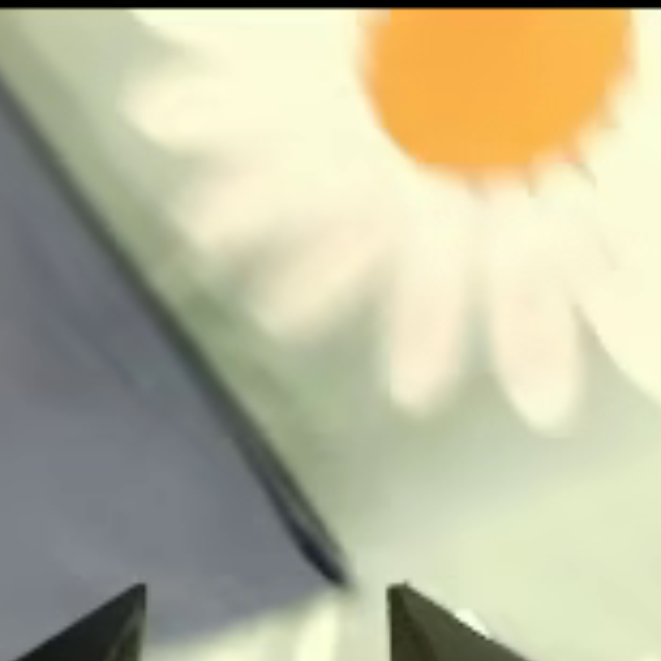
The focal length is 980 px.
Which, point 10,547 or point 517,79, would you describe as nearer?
point 517,79

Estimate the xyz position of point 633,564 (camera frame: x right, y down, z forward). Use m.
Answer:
(0.057, 0.044, 0.186)

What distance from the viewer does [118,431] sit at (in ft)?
0.69

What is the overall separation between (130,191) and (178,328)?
0.03 meters

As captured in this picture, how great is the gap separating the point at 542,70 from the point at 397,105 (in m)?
0.02

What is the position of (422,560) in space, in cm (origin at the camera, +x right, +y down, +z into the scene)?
(1.9, 4.7, 20.2)

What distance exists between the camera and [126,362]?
0.665ft

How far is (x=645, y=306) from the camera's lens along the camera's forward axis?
0.536 feet

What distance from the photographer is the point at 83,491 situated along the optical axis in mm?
223

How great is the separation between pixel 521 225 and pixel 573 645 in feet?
0.30

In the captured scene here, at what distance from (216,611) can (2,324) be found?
83 mm

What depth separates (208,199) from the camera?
0.592ft

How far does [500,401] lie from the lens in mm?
179

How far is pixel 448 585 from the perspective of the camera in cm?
20.3

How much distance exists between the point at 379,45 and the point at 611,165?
40 mm

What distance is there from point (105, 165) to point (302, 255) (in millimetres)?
41

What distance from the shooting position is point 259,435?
200 millimetres

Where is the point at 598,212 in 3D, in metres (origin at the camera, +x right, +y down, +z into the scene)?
(0.041, -0.018, 0.159)

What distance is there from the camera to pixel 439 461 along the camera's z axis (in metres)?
0.19
